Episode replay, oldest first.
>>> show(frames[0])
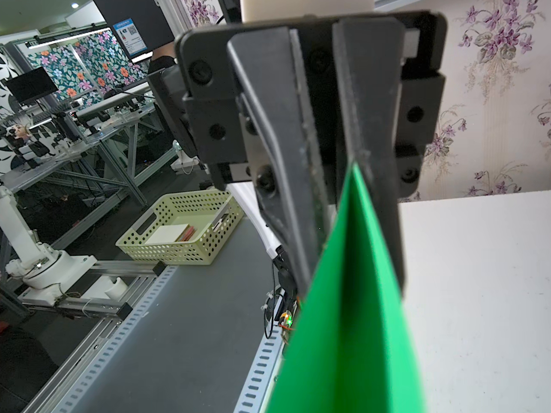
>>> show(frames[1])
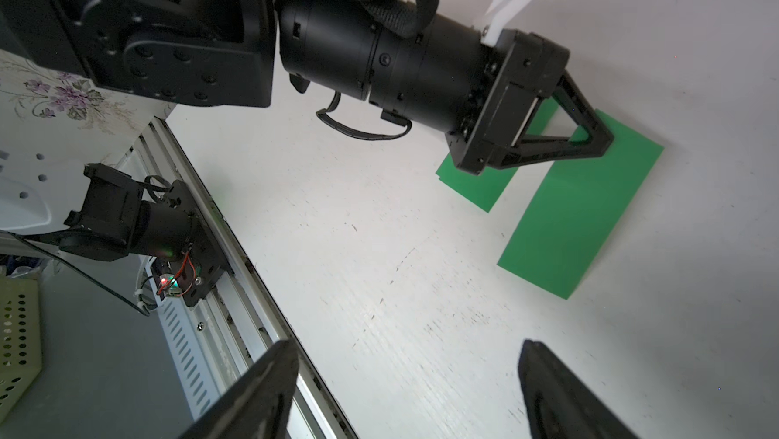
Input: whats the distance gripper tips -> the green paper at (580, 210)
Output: 17.7 cm.
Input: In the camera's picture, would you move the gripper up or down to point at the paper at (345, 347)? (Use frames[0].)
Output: Up.
